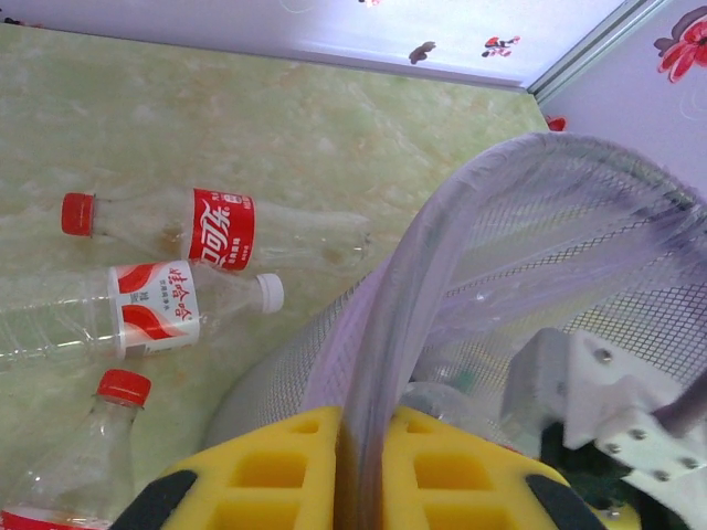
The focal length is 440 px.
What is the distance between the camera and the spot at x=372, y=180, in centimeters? About 50.1 centimeters
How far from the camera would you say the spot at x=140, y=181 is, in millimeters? About 370 millimeters
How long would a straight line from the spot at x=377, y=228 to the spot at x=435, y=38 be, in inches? About 12.0 inches
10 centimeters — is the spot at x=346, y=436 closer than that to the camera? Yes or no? Yes
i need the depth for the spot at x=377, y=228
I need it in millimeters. About 477 millimeters
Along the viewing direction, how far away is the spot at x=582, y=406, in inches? About 5.4 inches
